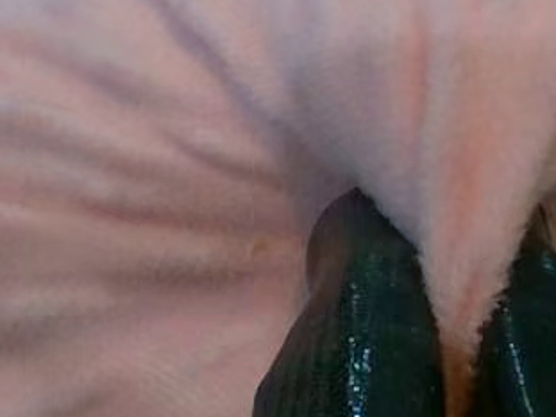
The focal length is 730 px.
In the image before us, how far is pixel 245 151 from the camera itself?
103 millimetres

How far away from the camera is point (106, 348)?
0.108 meters

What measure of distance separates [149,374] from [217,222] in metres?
0.023

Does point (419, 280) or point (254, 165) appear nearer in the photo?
point (419, 280)

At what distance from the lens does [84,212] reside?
11.0cm

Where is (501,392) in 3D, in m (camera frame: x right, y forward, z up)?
(0.019, 0.061, -0.016)

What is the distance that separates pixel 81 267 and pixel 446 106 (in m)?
0.060

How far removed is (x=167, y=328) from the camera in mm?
109

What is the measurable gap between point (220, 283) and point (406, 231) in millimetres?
43

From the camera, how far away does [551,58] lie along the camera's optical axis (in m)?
0.077

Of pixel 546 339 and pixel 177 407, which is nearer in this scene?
pixel 546 339

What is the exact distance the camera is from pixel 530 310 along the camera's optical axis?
0.064 meters

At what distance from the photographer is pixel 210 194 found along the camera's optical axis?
108 mm

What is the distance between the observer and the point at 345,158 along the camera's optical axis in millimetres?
87

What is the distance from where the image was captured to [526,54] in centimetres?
7.6

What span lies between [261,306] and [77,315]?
26 millimetres

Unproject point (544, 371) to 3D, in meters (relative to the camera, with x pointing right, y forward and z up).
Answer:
(0.023, 0.061, -0.014)

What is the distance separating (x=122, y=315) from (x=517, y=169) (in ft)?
0.205

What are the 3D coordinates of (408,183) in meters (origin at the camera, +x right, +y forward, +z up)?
(0.014, 0.075, 0.003)

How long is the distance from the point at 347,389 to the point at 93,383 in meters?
0.056

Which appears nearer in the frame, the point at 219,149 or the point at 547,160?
the point at 547,160
